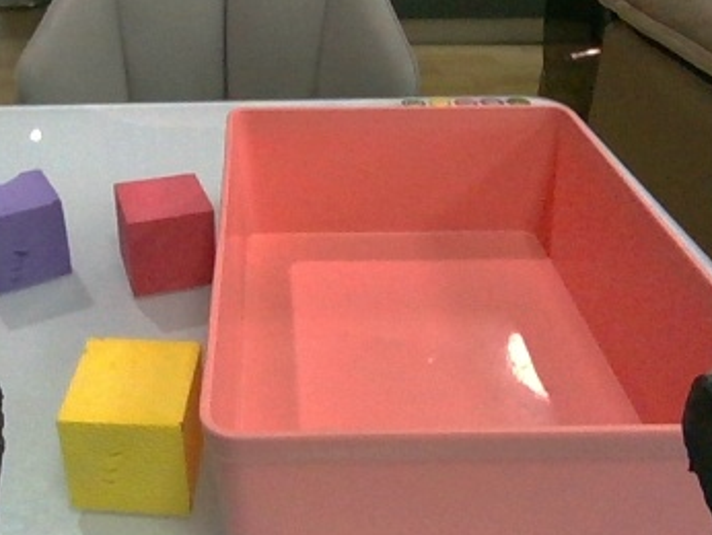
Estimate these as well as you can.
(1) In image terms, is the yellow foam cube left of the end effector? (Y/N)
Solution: Y
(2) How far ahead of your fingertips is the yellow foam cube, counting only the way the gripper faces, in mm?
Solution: The fingertips would come level with the yellow foam cube after a forward move of 204 mm.
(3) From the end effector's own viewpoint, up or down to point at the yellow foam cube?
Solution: Judging by the wrist camera, the tool tip reaches alignment with the yellow foam cube by moving down.
